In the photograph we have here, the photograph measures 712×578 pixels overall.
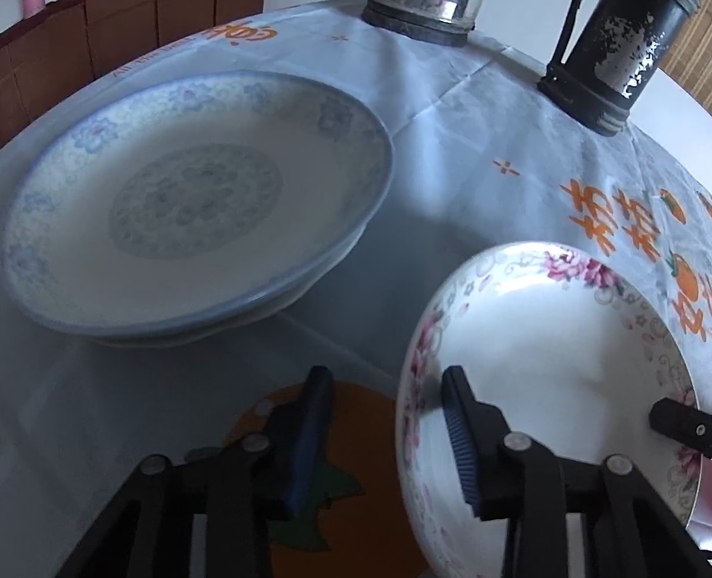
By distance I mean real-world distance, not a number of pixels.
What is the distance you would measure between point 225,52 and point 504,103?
0.933 ft

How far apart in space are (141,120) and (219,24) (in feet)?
7.141

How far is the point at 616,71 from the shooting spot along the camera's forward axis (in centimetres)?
26.3

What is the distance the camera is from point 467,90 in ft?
0.963

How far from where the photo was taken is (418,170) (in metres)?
0.204

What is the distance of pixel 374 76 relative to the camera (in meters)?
0.269

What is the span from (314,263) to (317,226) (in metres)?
0.041

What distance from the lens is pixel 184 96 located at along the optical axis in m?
0.169

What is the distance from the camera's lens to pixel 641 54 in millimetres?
229

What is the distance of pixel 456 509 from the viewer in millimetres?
102

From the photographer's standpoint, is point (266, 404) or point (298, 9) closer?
point (266, 404)

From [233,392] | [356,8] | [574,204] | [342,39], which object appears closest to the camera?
[233,392]

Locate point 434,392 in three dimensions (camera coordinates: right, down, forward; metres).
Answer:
(0.028, 0.037, 0.119)

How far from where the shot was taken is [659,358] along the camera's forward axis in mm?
136

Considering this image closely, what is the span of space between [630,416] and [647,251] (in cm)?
16.9

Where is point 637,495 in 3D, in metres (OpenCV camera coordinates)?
(0.059, 0.045, 0.047)

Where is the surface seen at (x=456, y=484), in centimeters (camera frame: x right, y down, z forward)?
(3.5, 7.0, 10.8)

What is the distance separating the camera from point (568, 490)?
0.058 metres

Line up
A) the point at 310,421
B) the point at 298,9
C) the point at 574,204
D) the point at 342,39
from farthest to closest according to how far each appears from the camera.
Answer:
1. the point at 298,9
2. the point at 342,39
3. the point at 574,204
4. the point at 310,421

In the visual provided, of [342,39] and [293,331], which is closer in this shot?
[293,331]

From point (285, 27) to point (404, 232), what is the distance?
1.095ft

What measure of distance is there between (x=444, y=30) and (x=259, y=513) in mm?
508
